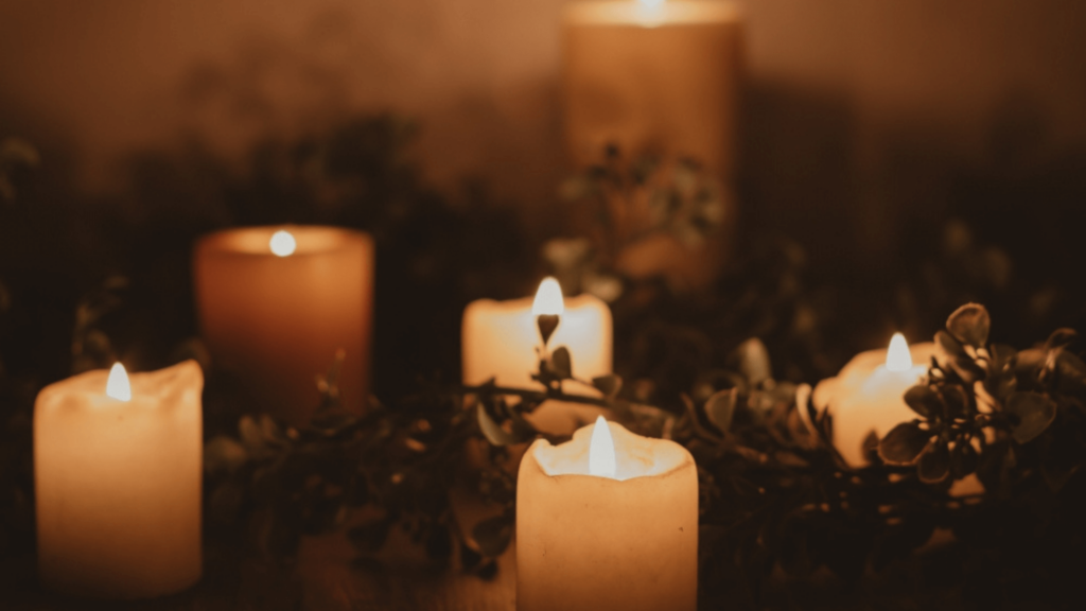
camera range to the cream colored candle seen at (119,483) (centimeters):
55.3
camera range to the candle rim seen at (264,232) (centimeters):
71.4
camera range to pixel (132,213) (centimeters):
78.5
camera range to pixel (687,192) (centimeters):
71.7
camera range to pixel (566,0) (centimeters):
81.6
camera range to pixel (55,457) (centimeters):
55.1
